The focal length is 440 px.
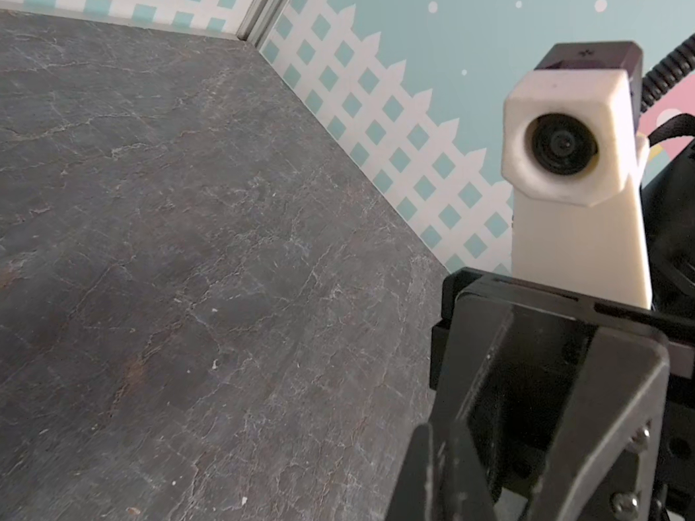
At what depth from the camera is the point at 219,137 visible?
558 mm

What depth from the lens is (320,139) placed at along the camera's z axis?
68.6 centimetres

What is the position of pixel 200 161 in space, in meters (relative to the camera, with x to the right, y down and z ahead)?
(-0.154, -0.105, 0.515)

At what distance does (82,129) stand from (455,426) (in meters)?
0.47

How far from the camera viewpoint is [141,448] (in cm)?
33.3

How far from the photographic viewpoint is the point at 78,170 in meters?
0.43

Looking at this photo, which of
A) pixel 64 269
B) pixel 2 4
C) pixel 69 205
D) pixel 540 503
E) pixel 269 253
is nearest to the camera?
pixel 540 503

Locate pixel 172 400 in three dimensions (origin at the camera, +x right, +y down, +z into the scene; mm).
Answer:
(-117, 89, 360)

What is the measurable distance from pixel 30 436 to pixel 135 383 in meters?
0.06

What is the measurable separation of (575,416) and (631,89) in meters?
0.08

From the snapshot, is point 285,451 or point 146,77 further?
point 146,77

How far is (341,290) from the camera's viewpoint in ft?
1.70

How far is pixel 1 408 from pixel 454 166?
54.6cm

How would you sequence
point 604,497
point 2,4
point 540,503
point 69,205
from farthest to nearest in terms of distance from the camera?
point 2,4 > point 69,205 > point 604,497 > point 540,503

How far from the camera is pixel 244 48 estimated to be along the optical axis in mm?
717

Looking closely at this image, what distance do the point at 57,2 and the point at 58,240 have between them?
0.34 m

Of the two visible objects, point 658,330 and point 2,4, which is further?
point 2,4

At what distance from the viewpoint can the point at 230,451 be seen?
0.36 m

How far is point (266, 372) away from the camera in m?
0.41

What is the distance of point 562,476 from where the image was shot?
99 millimetres

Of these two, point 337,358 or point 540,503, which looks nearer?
point 540,503

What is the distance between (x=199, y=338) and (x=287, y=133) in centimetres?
33.8

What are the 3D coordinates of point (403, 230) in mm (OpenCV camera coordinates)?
(90, -45, 666)
